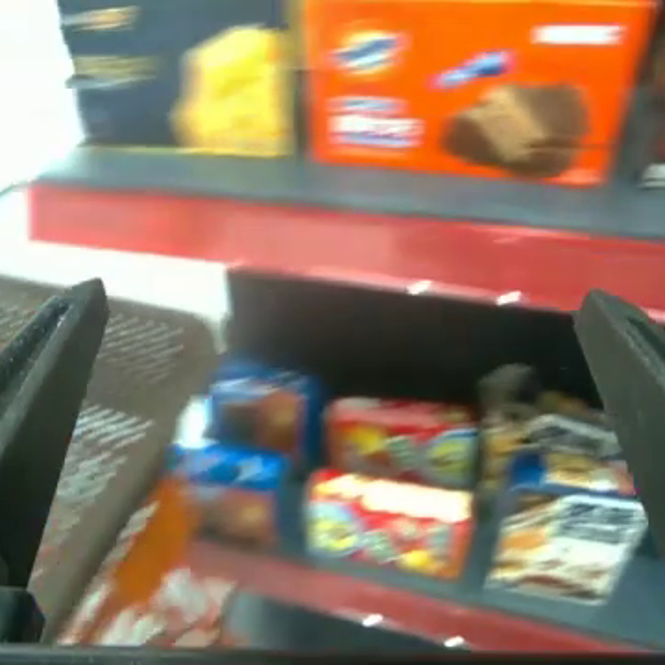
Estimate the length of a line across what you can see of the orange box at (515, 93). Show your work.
True span ≈ 17.7 cm
Edges: (311, 93), (628, 93)
Apparent span = 628 − 311 = 317 px
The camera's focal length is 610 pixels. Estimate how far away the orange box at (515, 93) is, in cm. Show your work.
Distance = focal length × true span ÷ apparent span = 610 × 17.7 ÷ 317 = 34.1 cm
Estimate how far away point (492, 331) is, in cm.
46.3
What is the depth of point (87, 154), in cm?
40.1
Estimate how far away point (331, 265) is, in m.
0.36
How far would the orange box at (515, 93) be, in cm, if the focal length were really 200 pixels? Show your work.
Distance = focal length × true span ÷ apparent span = 200 × 17.7 ÷ 317 = 11.2 cm
